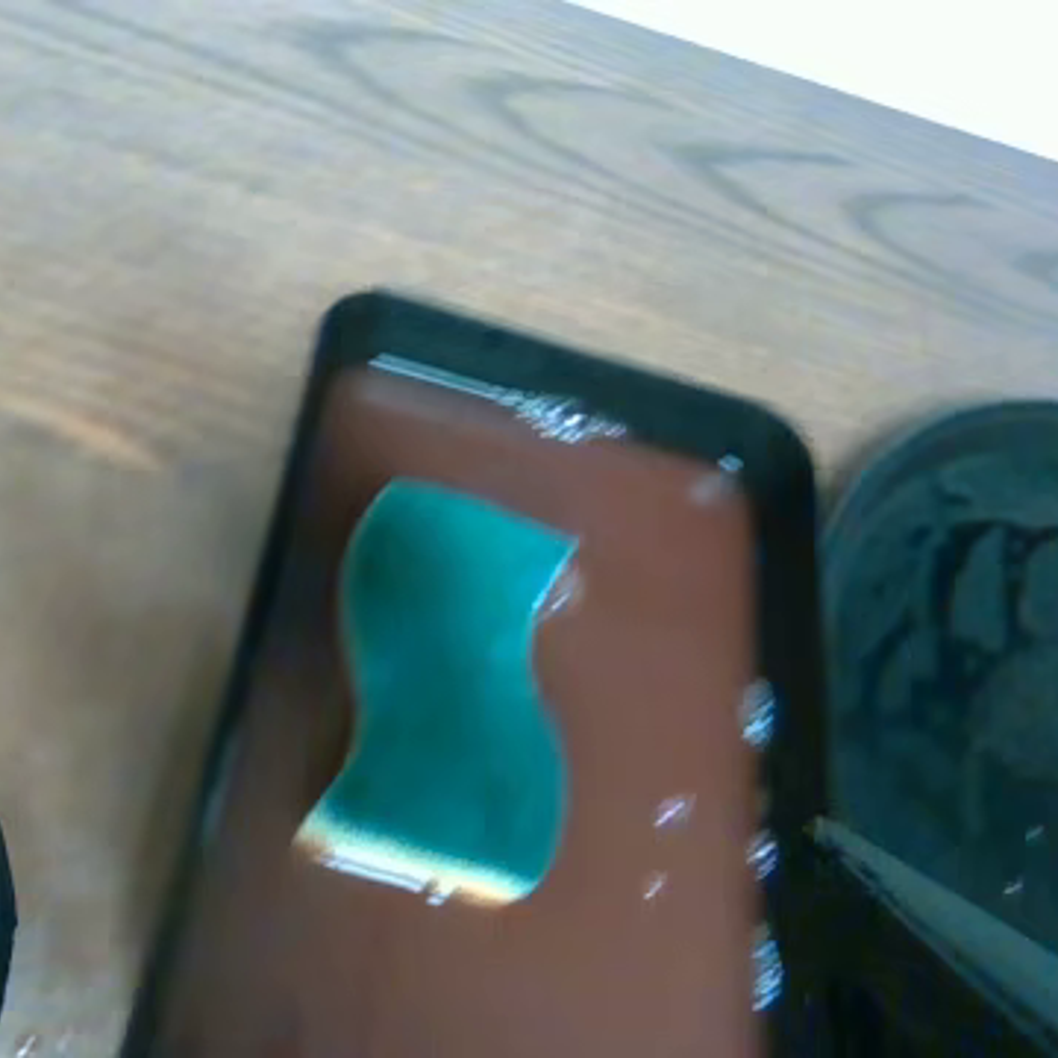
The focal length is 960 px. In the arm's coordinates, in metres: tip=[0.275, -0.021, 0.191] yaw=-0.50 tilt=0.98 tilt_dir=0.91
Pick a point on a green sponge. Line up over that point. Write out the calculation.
Green sponge: at (433, 821)
Spot straight below the gripper: (224, 979)
Gap right in the picture ~ 0.052 m
Gap up in the picture ~ 0.040 m
Picture right, in the arm's axes = (cos(yaw), sin(yaw)) = (cos(-0.50), sin(-0.50)) = (0.878, -0.479)
Picture up, in the arm's axes = (-sin(yaw), cos(yaw)) = (0.479, 0.878)
Move = gap right * picture right + gap up * picture up = 0.052 * (0.878, -0.479) + 0.040 * (0.479, 0.878) = (0.065, 0.010) m
Goal = tip + move = (0.275, -0.021) + (0.065, 0.010) = (0.340, -0.011) m
Length of the move = sqrt(0.065**2 + 0.010**2) = 0.066 m
Lined up to begin with (within 0.02 m)? 0.066 >= 0.02, so no
